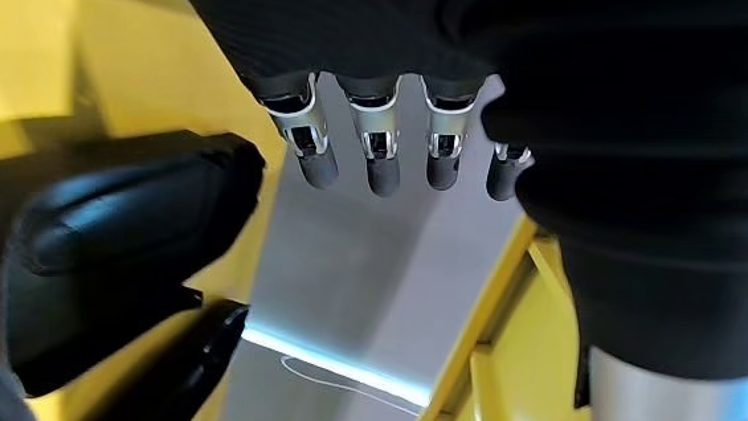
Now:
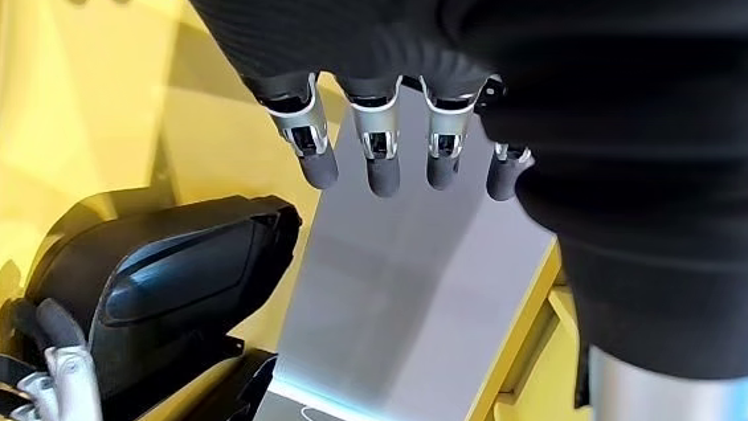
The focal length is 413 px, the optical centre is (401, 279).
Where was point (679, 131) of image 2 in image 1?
on the gripper
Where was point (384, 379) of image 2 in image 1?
[364, 329]
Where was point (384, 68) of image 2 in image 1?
on the gripper
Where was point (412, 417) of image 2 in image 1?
[391, 366]
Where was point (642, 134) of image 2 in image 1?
on the gripper
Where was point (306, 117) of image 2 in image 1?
on the gripper
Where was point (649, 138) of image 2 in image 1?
on the gripper
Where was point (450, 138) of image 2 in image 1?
on the gripper
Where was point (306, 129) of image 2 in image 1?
on the gripper
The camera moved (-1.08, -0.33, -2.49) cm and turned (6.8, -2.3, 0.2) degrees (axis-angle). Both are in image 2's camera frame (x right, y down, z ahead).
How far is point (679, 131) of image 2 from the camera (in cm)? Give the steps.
Same point in image 1: it moves with the camera, so can't triangulate
Depth ≈ 4.7 cm
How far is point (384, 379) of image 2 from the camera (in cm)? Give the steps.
Same point in image 1: (364, 329)
Lens distortion: small
Without the rotation = (364, 329) rotated by (-6.8, 2.3, -0.2) degrees = (380, 380)
Shift in x = 380 − 384 = -4 px, too small to triangulate
Depth ≈ 112.9 cm
